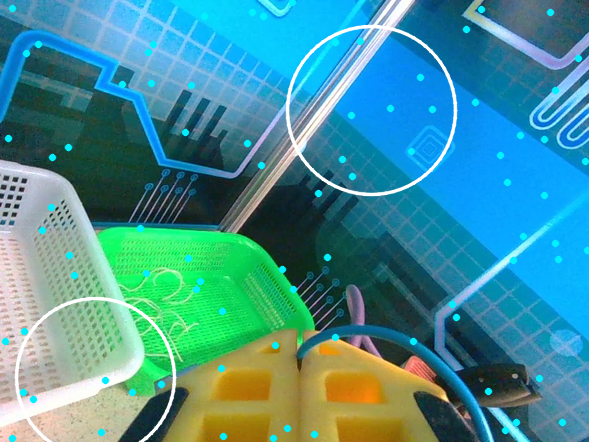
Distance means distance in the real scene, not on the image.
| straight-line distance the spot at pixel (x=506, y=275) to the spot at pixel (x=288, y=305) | 407 mm |
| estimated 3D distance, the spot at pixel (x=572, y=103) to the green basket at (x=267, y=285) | 636 mm |
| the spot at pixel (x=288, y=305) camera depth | 721 mm |
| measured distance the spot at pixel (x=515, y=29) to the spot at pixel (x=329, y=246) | 542 mm |
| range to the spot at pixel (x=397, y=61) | 744 mm |
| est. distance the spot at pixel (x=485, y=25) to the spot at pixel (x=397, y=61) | 167 mm |
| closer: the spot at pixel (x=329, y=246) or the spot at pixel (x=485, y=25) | the spot at pixel (x=485, y=25) |
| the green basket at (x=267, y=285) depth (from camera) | 755 mm |
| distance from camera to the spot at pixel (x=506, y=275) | 636 mm |
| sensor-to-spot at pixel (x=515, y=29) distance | 630 mm |
